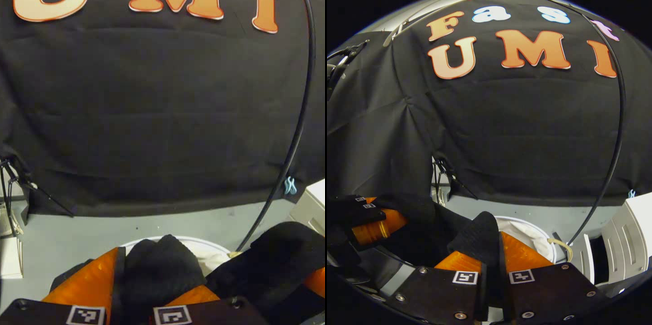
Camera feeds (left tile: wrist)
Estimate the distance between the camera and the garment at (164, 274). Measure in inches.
around 3.9in
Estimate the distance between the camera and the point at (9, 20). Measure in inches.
around 16.2in
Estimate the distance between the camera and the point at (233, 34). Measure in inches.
around 23.1in
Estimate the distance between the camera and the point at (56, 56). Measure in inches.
around 20.3in
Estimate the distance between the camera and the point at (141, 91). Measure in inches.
around 25.8in
